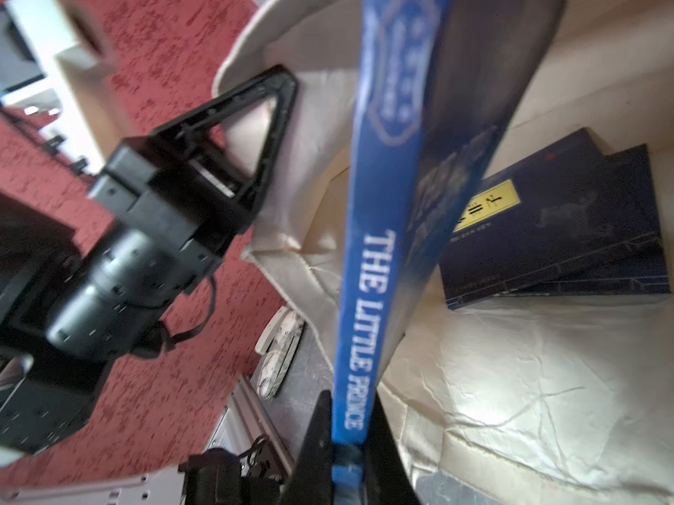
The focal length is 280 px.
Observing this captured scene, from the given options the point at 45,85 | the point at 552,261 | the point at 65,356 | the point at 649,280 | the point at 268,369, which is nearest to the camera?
the point at 45,85

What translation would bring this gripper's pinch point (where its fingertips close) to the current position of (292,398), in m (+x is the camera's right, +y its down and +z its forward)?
(-0.081, 0.194, 0.416)

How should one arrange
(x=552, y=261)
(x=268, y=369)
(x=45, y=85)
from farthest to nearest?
(x=268, y=369)
(x=552, y=261)
(x=45, y=85)

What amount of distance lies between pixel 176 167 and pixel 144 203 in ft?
0.08

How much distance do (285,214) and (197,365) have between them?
0.59 meters

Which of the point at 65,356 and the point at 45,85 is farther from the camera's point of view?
the point at 65,356

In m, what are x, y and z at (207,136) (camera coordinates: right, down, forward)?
(-0.071, -0.060, 0.157)

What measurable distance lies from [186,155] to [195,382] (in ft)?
2.08

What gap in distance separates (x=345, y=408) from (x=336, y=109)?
150mm

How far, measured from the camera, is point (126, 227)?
0.15 meters

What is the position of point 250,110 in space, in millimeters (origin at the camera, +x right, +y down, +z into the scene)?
(-48, -73, 157)

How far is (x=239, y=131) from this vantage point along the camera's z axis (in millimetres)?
160

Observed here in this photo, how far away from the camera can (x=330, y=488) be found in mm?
63

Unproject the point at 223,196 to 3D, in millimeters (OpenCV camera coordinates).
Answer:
(-62, -29, 157)

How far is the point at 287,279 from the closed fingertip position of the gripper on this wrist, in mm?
126

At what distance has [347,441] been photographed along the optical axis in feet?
0.23

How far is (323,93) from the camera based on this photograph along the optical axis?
0.16m

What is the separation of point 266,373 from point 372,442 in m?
0.52

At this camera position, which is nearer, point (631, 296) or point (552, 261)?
point (631, 296)

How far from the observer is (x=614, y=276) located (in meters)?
0.24

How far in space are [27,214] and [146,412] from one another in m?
0.60

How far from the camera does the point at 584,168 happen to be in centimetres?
26.7

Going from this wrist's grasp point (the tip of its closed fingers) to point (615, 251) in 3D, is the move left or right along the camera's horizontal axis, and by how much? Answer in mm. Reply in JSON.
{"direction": "right", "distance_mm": 234}

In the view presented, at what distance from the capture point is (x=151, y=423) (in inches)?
23.92

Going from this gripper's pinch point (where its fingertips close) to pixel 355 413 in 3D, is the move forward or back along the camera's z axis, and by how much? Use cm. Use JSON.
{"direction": "back", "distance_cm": 3.0}

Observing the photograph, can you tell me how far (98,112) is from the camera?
0.485 feet

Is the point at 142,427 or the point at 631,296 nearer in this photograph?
the point at 631,296
